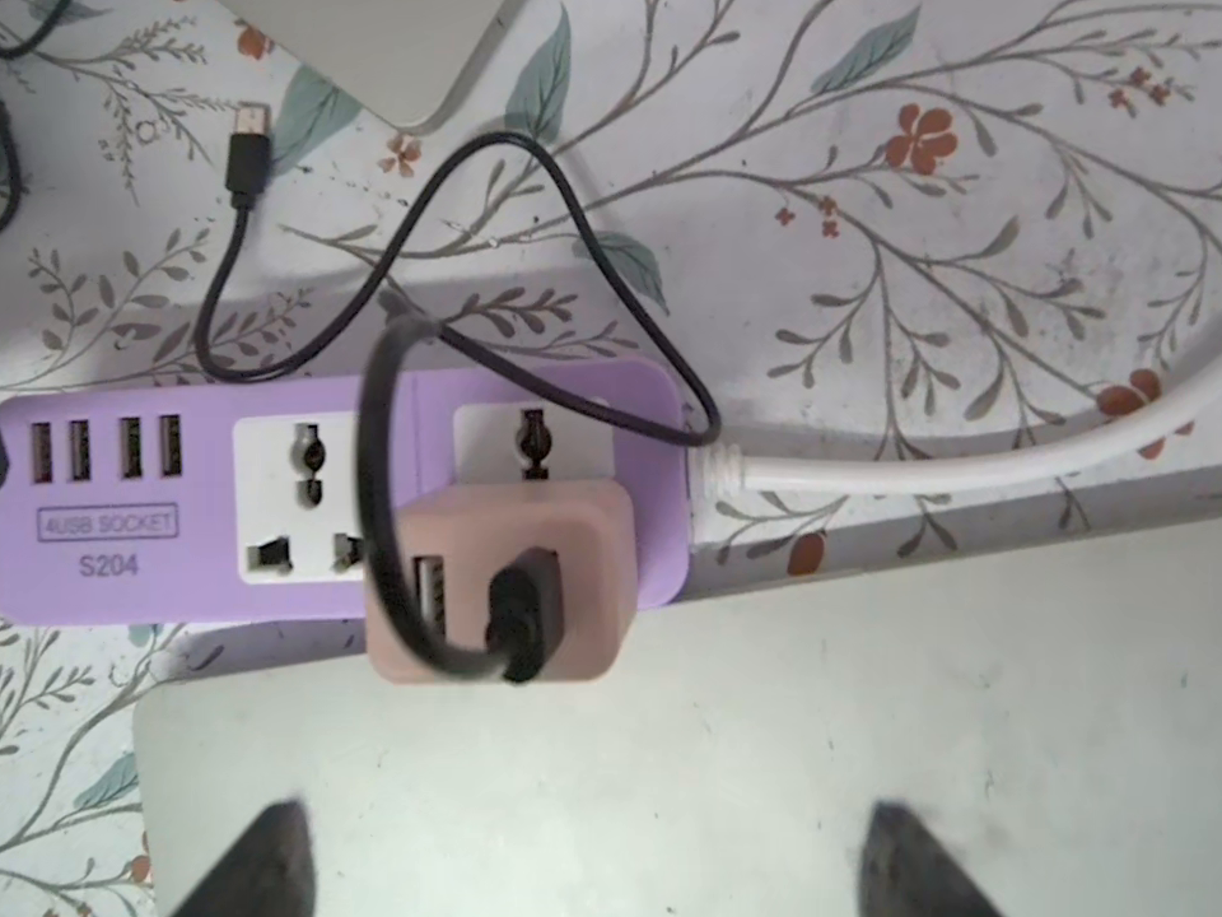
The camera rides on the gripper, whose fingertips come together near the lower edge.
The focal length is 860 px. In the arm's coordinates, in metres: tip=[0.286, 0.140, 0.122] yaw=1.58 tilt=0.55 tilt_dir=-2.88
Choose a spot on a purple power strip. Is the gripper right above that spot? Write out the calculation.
Purple power strip: at (117, 545)
Spot straight below the gripper: (658, 648)
Offset right in the image: about -0.120 m
Offset up in the image: about 0.021 m
Image right, in the arm's axes = (cos(yaw), sin(yaw)) = (cos(1.58), sin(1.58)) = (-0.009, 1.000)
Image up, in the arm's axes = (-sin(yaw), cos(yaw)) = (-1.000, -0.009)
Move = offset right * image right + offset up * image up = -0.120 * (-0.009, 1.000) + 0.021 * (-1.000, -0.009) = (-0.020, -0.120) m
Goal = tip + move = (0.286, 0.140) + (-0.020, -0.120) = (0.266, 0.020) m
Distance to move = sqrt((-0.020)^2 + (-0.120)^2) = 0.122 m
Lined up (within 0.02 m)? 0.122 >= 0.02, so no
